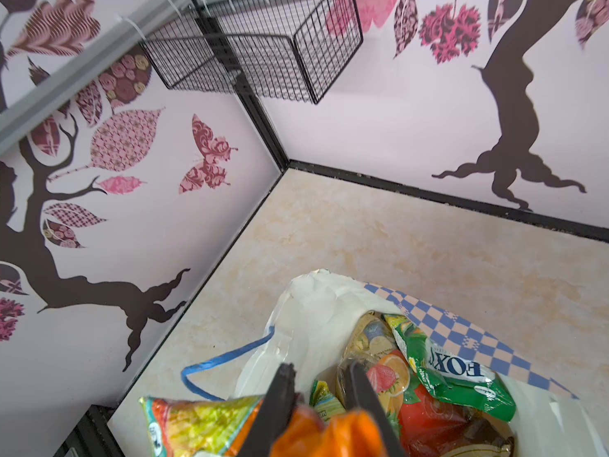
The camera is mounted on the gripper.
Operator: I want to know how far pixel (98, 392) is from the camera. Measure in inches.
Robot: 26.2 in
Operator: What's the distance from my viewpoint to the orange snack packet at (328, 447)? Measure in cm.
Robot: 6.4 cm
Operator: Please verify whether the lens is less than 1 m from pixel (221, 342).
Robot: Yes
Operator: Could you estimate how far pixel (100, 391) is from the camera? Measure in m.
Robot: 0.666 m
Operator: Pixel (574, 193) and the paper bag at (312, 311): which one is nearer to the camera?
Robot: The paper bag at (312, 311)
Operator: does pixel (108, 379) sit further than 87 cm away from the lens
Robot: No
